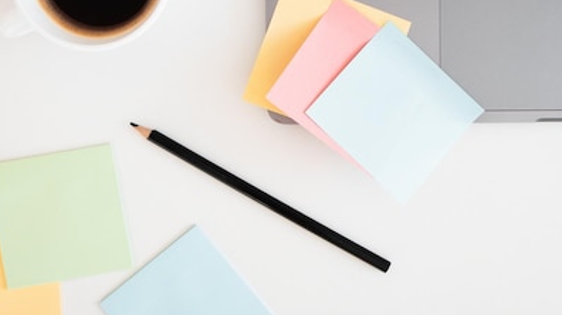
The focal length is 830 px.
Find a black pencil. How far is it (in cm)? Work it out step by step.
Pixel: (261, 197)
Opposite edges: (131, 124), (389, 266)
Apparent size = √((389 - 131)² + (266 - 124)²) = 294 px
Physical size ≈ 17.4 cm
Depth = focal length · physical size / apparent size = 830 · 17.4 / 294 = 49.1 cm
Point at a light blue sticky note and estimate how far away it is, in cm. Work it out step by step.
Pixel: (395, 112)
Opposite edges: (358, 54), (433, 169)
Apparent size = √((433 - 358)² + (169 - 54)²) = 137 px
Physical size ≈ 8.0 cm
Depth = focal length · physical size / apparent size = 830 · 8.0 / 137 = 48.5 cm
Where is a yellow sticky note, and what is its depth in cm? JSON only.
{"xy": [295, 33], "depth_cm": 48.1}
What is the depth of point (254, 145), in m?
0.493
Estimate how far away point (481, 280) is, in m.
0.501
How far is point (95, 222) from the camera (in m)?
0.490
